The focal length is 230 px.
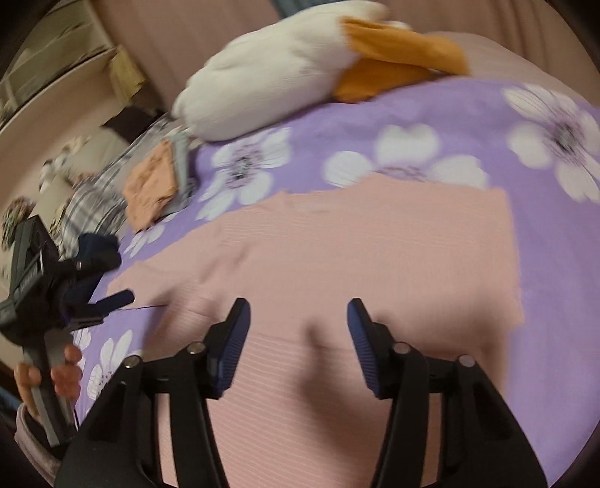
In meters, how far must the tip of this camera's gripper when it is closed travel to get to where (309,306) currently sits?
0.073

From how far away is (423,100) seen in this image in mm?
237

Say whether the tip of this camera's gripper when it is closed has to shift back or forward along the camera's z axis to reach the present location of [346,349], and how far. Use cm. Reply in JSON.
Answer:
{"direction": "forward", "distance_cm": 2.7}

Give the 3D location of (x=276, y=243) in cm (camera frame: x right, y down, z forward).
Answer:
(-2.9, -0.2, 27.3)

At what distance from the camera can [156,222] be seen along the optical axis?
21.02 inches

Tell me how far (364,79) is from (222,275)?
1.143 ft

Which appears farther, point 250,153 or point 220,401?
point 250,153

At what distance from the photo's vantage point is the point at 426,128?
244 millimetres

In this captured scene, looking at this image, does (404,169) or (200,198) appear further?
(200,198)

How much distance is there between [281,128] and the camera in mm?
371

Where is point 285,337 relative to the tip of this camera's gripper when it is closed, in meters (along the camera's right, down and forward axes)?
(-0.015, 0.042, 0.056)

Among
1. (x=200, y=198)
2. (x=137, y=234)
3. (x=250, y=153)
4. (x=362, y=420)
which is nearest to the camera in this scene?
(x=362, y=420)

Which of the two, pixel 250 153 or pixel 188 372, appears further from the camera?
pixel 250 153

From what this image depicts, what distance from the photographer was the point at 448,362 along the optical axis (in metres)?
0.068

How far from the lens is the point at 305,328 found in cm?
18.4

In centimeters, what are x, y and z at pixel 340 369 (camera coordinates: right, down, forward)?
(2.8, 8.9, 14.8)

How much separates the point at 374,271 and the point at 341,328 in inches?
2.29

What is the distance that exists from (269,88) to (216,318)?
13.22 inches

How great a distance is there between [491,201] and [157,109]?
1705mm

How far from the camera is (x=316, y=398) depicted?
0.459 feet

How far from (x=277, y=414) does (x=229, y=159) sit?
1.490ft

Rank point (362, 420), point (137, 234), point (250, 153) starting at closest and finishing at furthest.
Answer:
1. point (362, 420)
2. point (250, 153)
3. point (137, 234)

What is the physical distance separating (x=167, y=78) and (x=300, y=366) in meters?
1.705

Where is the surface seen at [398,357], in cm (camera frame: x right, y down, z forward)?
(3.5, 4.0, 7.1)

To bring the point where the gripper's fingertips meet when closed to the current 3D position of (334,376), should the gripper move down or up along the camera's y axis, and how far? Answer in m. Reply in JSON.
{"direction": "down", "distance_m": 0.058}

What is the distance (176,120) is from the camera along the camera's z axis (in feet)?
3.403

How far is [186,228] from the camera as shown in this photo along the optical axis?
41.8cm
